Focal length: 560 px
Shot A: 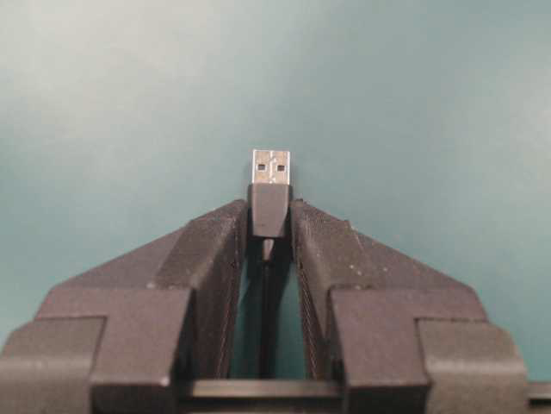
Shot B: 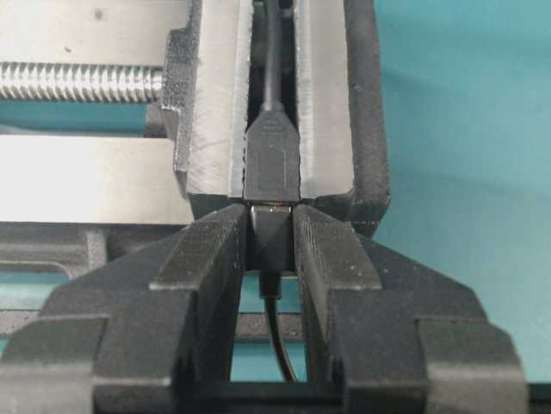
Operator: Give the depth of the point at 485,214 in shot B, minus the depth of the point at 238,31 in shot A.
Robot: 1.7 inches
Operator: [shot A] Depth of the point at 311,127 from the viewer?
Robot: about 6.4 inches
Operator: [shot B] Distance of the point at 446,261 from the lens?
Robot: about 8.2 inches
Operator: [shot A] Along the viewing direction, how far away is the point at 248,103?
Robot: about 6.4 inches
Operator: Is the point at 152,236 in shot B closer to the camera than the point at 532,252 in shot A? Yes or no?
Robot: no
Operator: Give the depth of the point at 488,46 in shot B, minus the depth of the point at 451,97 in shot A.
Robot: 3.3 inches
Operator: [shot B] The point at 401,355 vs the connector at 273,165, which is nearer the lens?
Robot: the point at 401,355
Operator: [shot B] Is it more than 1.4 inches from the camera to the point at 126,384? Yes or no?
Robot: yes
